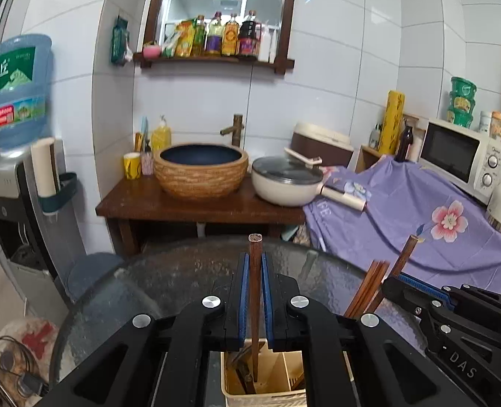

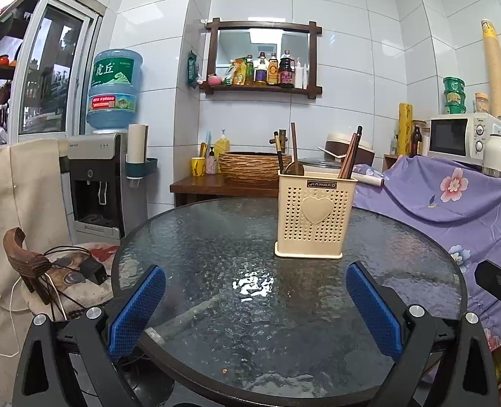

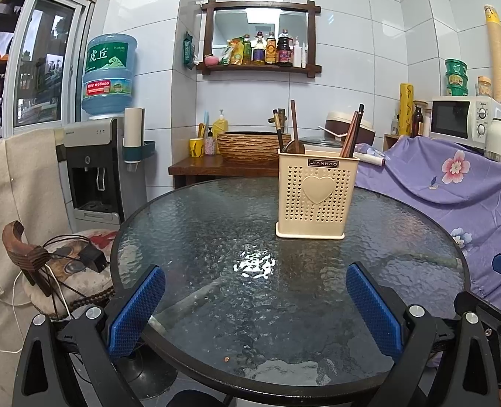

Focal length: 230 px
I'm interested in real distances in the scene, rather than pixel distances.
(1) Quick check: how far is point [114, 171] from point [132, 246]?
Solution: 62.2 cm
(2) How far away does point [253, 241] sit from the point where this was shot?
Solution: 40.7 cm
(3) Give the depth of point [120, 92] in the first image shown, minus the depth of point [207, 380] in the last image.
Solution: 64.4 cm
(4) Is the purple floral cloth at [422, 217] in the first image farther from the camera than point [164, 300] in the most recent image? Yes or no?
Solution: Yes
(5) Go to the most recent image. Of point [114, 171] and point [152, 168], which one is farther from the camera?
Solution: Point [152, 168]
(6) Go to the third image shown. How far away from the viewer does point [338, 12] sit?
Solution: 104.4 cm
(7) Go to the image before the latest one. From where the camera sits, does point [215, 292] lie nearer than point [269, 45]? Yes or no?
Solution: Yes
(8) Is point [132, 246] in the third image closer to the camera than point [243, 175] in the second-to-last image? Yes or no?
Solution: Yes
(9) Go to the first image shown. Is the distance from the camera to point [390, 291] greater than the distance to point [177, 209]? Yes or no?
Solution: No
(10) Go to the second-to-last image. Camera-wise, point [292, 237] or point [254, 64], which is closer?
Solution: Point [292, 237]
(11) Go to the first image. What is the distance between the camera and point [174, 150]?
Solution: 95.1 cm
